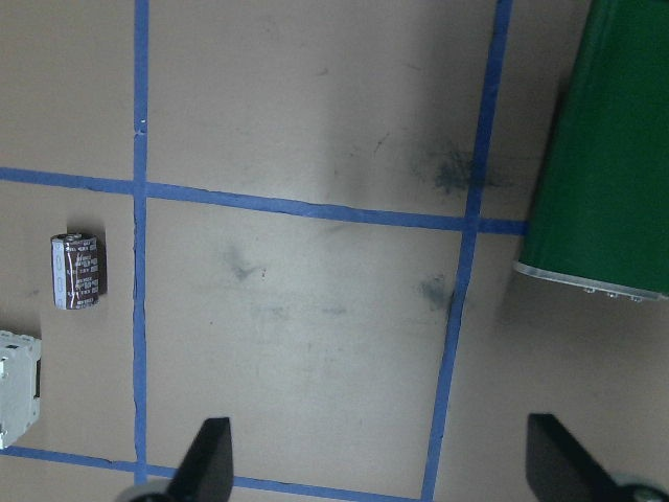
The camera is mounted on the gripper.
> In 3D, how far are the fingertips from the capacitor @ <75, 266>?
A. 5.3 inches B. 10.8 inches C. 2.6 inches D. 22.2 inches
B
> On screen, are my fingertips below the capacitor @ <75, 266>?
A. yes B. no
A
